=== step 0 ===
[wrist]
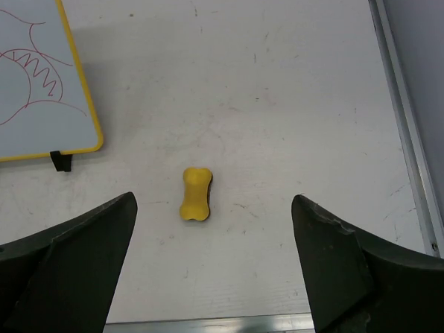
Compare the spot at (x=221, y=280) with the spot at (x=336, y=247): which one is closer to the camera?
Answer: The spot at (x=336, y=247)
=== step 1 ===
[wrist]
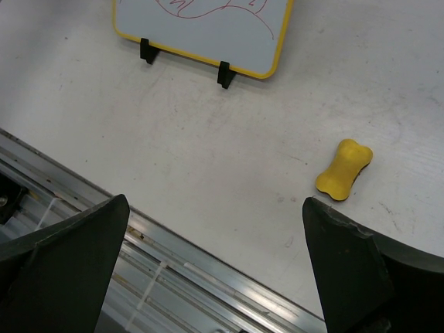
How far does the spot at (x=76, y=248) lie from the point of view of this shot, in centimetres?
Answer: 10.2 cm
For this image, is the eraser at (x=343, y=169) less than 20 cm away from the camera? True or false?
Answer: False
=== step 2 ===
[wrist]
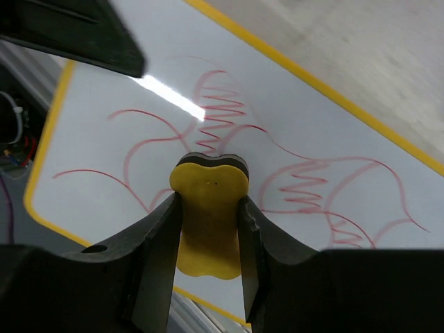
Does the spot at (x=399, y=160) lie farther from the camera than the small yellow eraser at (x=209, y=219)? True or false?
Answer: True
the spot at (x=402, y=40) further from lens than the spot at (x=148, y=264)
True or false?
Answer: True
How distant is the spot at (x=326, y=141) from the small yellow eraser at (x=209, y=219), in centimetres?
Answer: 9.5 cm
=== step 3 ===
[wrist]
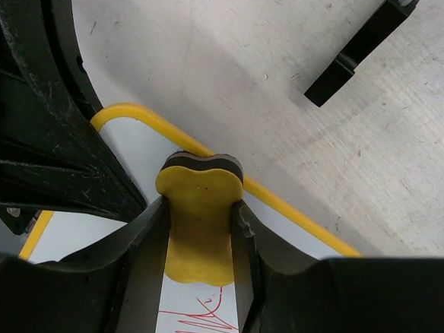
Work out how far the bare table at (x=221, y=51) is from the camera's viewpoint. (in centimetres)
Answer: 21.1 cm
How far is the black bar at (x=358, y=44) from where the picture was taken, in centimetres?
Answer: 16.2 cm
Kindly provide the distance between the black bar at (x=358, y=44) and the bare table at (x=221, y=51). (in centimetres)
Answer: 9.0 cm
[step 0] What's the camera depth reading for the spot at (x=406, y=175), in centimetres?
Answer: 39.1 cm
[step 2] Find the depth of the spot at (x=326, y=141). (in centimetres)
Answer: 18.0 cm
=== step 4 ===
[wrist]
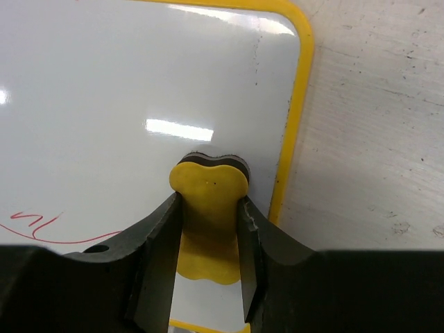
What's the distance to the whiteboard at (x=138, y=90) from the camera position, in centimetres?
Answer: 15.0 cm
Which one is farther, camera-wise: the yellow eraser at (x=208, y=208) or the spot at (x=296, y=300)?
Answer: The yellow eraser at (x=208, y=208)
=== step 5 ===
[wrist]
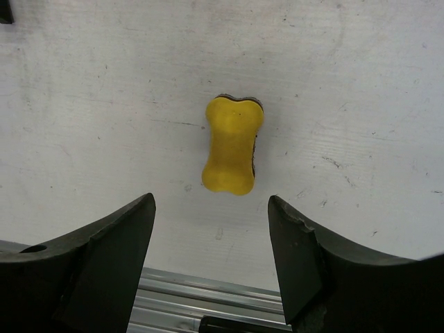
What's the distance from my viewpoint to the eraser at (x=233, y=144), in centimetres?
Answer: 19.5 cm
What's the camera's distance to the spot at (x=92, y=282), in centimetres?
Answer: 8.1 cm
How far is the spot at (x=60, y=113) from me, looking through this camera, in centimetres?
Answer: 22.4 cm
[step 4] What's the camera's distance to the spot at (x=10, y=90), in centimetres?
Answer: 16.0 cm
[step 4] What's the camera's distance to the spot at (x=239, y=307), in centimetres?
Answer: 19.7 cm
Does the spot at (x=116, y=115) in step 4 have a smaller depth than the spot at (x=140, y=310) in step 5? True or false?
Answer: True
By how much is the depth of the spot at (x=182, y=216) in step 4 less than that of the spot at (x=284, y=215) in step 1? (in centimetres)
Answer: 22.6 cm
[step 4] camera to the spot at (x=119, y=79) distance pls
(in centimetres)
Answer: 14.9 cm
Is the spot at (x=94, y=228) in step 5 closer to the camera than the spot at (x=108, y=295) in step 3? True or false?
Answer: False
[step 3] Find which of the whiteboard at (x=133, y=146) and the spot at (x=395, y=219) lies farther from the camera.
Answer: The spot at (x=395, y=219)
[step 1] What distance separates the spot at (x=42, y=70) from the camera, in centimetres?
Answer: 58.1 cm
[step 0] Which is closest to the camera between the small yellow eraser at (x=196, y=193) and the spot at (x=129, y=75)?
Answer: The small yellow eraser at (x=196, y=193)
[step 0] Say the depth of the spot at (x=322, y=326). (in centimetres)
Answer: 10.3 cm
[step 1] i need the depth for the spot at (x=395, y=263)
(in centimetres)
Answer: 7.0 cm
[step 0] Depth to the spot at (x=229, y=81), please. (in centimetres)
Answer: 45.1 cm
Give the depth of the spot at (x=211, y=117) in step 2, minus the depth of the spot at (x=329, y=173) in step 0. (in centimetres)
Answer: -22.8 cm
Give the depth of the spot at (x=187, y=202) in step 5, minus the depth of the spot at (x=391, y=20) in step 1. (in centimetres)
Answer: -15.8 cm
